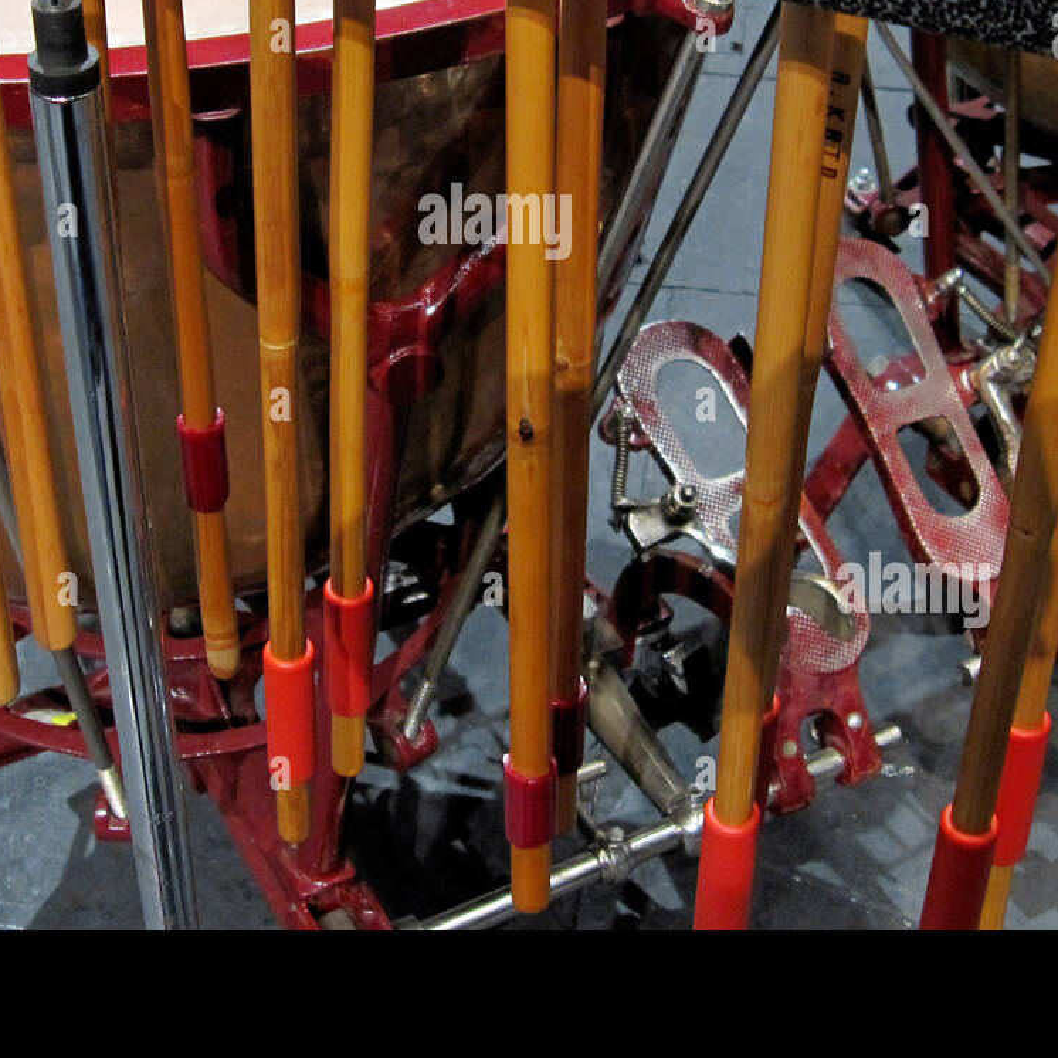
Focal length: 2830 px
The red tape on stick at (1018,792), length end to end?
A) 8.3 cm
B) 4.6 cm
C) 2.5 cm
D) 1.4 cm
B)
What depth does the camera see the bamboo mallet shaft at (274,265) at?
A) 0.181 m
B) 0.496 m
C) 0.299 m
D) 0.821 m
D)
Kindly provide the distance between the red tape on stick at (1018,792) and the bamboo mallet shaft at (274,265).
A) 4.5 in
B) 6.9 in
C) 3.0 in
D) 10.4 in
D)
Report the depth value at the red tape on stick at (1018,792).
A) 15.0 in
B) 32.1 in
B)
